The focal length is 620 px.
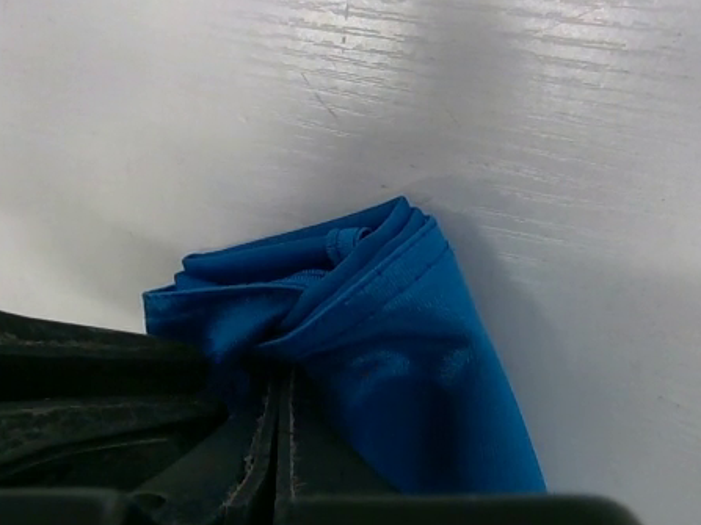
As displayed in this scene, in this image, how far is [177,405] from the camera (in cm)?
12.0

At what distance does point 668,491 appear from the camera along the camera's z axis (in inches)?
4.97

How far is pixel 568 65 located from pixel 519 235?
0.033 metres

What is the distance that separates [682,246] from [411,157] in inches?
2.15

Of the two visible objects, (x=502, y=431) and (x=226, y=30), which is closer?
(x=502, y=431)

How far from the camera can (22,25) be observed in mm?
184

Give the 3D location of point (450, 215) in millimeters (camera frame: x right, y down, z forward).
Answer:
(21, -10, 135)

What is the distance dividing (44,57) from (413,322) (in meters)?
0.141

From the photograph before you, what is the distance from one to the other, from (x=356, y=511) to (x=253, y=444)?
0.065 metres

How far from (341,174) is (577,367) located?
6.6 cm

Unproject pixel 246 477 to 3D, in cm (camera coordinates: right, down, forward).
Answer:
(-1.4, 2.9, 8.2)

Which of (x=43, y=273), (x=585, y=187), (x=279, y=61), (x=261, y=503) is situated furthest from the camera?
(x=43, y=273)

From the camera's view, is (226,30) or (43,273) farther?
(43,273)

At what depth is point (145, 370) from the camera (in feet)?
0.408

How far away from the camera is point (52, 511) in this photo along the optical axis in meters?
0.032

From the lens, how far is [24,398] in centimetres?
11.0

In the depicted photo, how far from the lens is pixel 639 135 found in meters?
0.115

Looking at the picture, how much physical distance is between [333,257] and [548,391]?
5.4 centimetres

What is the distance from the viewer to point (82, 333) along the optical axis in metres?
0.118

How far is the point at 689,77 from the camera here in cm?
11.0

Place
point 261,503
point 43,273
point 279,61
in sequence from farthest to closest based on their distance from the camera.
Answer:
1. point 43,273
2. point 279,61
3. point 261,503

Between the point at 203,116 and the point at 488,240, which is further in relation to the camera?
the point at 203,116

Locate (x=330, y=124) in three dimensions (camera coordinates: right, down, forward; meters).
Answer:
(-0.005, -0.031, 0.143)
